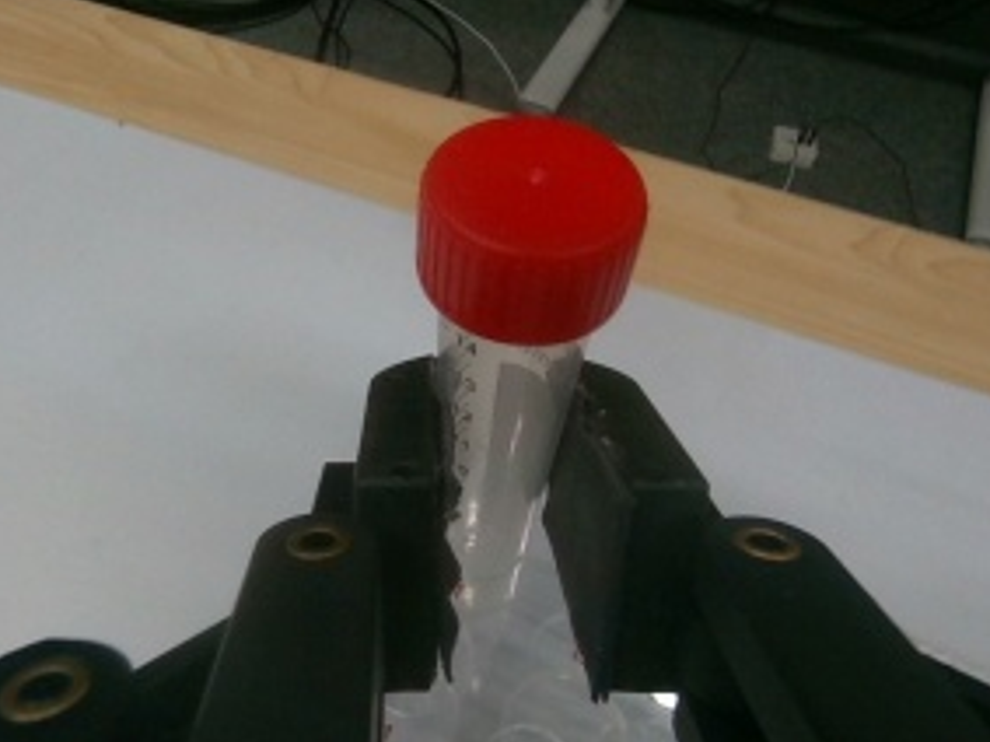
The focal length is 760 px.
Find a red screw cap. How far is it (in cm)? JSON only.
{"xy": [533, 201], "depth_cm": 5.5}
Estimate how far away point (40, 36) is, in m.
0.371
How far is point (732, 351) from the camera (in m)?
0.243
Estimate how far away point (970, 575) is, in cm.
20.0
